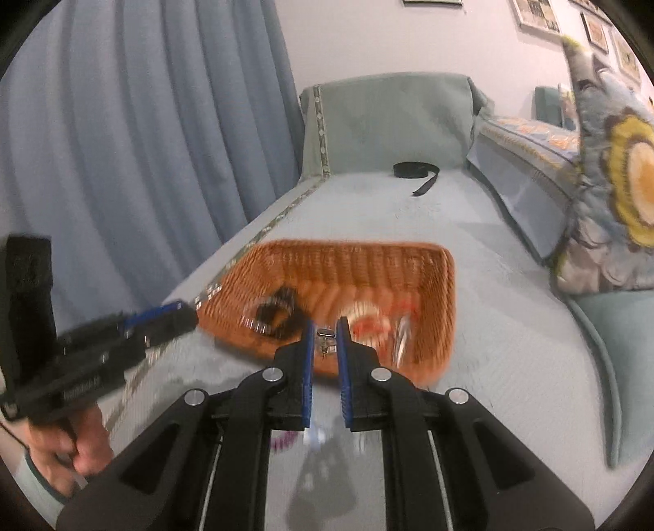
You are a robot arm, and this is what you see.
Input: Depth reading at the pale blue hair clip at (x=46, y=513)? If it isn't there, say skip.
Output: skip
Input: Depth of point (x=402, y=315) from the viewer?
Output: approximately 28.4 cm
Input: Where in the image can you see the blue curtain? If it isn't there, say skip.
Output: (x=143, y=143)
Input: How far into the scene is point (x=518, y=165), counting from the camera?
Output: approximately 45.4 cm
